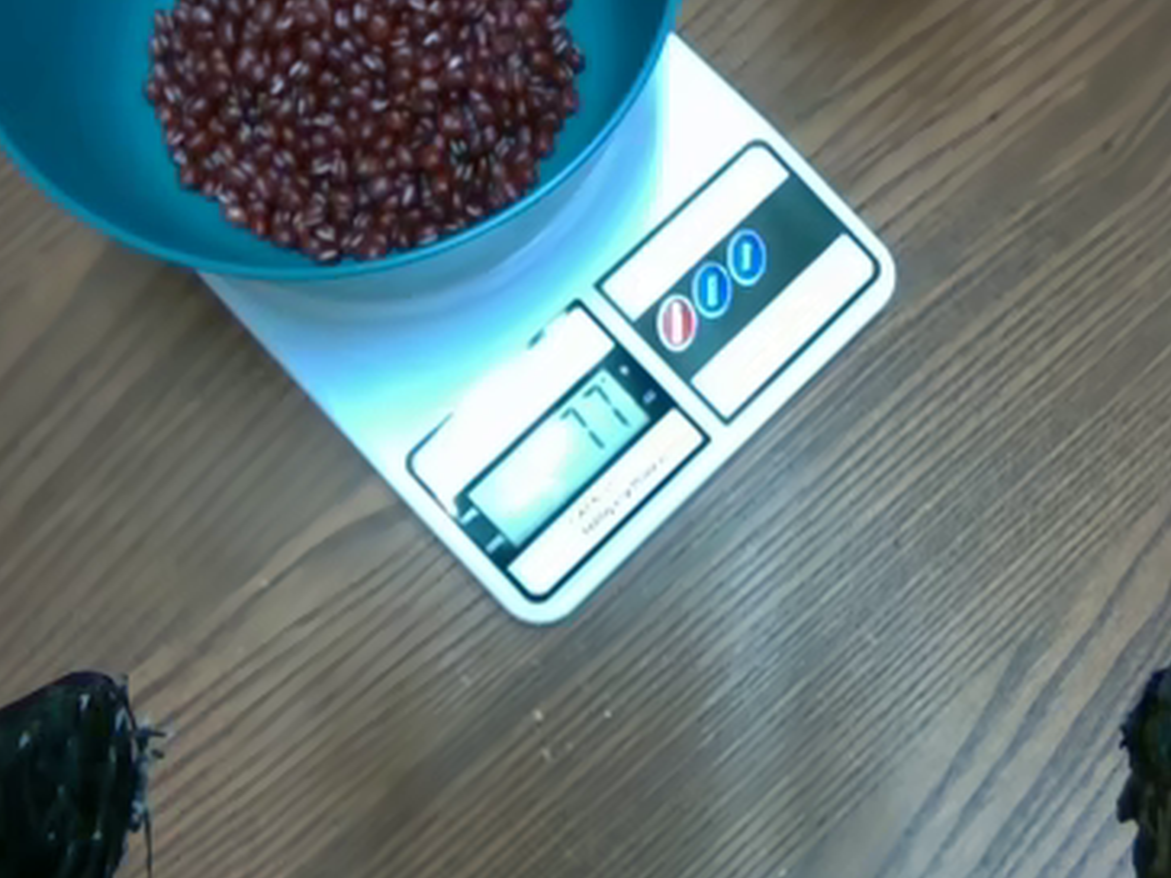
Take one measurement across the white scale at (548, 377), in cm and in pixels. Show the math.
Actual size ≈ 15.2 cm
Edge pixels: (371, 462), (747, 106)
Size in the image = sqrt((747 - 371)^2 + (462 - 106)^2) = 518 px
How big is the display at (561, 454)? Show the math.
Actual size ≈ 5.2 cm
Edge pixels: (492, 520), (628, 392)
Size in the image = sqrt((628 - 492)^2 + (520 - 392)^2) = 187 px
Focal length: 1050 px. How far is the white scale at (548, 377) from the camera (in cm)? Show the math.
Distance from the camera = focal length * actual size / size in the image = 1050 * 15.2 / 518 = 30.8 cm
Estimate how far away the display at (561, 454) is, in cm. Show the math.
Distance from the camera = focal length * actual size / size in the image = 1050 * 5.2 / 187 = 29.2 cm
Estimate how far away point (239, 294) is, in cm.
30.0
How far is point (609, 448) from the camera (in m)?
0.296
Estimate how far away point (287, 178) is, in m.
0.277
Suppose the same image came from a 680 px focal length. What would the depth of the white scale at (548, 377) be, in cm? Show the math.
Distance from the camera = focal length * actual size / size in the image = 680 * 15.2 / 518 = 20.0 cm
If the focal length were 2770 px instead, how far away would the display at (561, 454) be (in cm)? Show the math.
Distance from the camera = focal length * actual size / size in the image = 2770 * 5.2 / 187 = 77.0 cm
